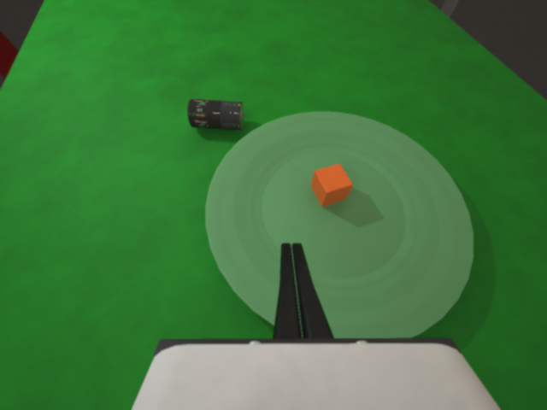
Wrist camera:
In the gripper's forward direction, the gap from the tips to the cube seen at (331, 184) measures 0.093 m.
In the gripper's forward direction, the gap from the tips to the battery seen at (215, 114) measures 0.178 m.
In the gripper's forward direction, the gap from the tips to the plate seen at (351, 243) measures 0.069 m.
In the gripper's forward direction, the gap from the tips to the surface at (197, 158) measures 0.159 m.
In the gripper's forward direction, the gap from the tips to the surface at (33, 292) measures 0.037 m.
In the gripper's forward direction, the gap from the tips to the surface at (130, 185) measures 0.128 m.
